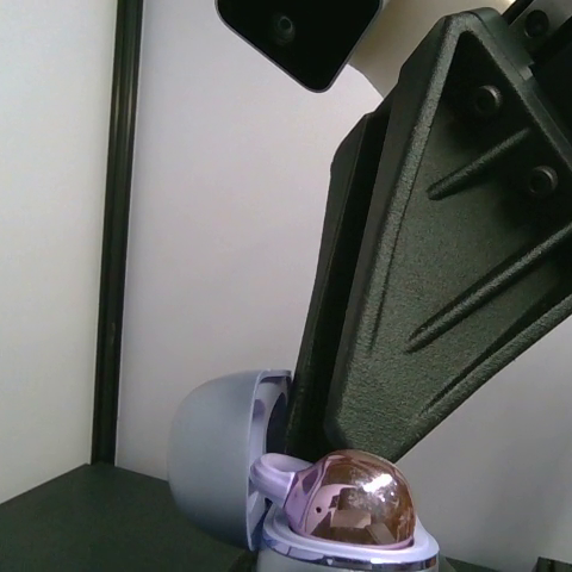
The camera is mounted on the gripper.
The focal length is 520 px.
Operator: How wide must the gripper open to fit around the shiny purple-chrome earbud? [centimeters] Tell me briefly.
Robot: My estimate is 1.1 cm.
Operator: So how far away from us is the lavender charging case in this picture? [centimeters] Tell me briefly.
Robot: 8.3 cm.
